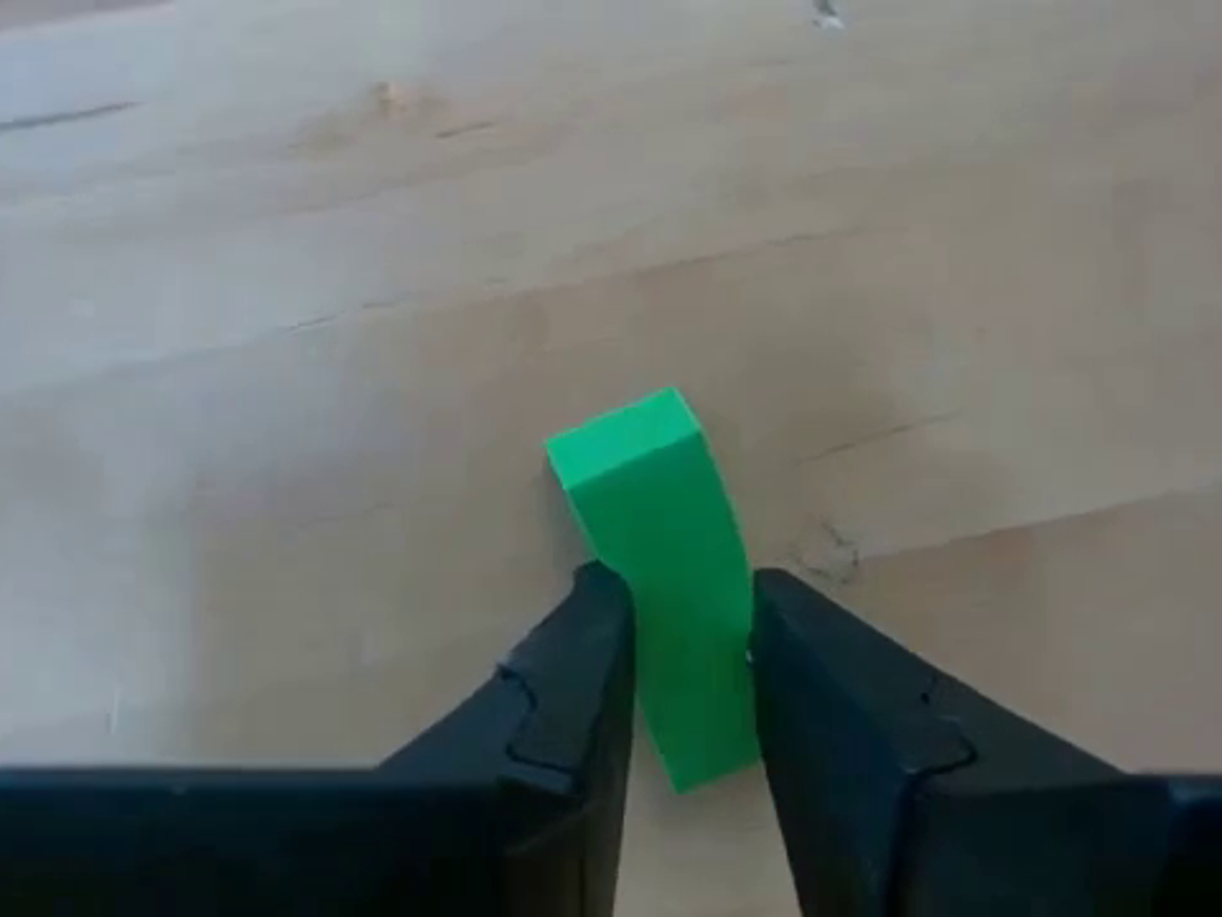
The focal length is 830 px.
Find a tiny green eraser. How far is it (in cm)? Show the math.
Pixel: (645, 505)
Opposite edges: (614, 411), (745, 767)
Apparent span = sqrt((745 - 614)^2 + (767 - 411)^2) = 379 px
Actual span ≈ 4.8 cm
Distance = focal length * actual span / apparent span = 830 * 4.8 / 379 = 10.5 cm
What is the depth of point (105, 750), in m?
0.106
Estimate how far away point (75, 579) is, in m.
0.104
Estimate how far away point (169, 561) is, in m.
0.104
